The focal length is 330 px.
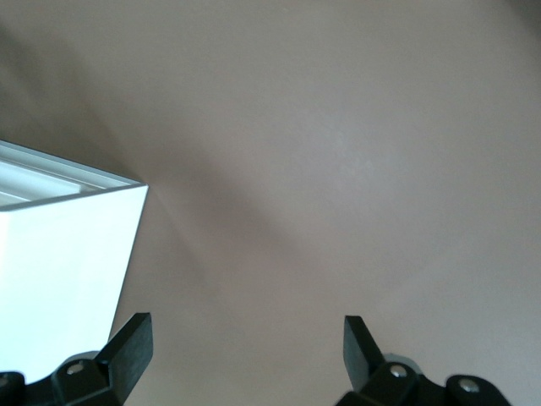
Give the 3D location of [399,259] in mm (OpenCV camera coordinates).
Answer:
(200, 87, 515)

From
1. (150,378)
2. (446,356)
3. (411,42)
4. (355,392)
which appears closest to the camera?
(355,392)

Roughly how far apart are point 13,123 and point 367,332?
24.37 inches

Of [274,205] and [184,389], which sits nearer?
[274,205]

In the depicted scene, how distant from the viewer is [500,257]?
0.51 m

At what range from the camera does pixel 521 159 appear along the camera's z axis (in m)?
0.48

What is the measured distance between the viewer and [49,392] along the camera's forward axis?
10.2cm

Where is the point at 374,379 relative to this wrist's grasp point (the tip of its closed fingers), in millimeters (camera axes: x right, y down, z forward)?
(43, -5, -62)

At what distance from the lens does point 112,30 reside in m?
0.49

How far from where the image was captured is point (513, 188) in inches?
19.29

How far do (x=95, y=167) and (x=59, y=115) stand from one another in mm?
96

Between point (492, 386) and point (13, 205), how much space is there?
1.078ft

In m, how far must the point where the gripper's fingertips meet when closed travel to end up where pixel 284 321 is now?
0.40

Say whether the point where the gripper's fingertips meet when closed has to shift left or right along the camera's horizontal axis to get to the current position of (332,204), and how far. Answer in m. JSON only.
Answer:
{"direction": "right", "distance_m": 0.104}

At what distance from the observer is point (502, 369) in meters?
0.53

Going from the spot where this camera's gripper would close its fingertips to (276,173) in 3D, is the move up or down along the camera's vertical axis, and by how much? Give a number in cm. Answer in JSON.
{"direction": "up", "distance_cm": 10.7}

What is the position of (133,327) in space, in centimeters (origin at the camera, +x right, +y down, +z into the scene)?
(-5.7, 5.0, 13.3)

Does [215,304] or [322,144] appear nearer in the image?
[322,144]

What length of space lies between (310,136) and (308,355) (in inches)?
14.16

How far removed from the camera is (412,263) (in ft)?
1.69

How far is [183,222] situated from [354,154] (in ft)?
0.95

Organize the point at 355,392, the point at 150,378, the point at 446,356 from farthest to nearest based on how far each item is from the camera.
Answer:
the point at 150,378
the point at 446,356
the point at 355,392

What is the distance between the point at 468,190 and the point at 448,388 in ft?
1.55

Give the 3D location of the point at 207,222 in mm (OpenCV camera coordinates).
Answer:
(-104, 28, 522)

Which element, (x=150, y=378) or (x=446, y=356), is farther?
(x=150, y=378)

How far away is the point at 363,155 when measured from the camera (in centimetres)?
49.5

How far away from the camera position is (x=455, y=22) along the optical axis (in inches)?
18.17
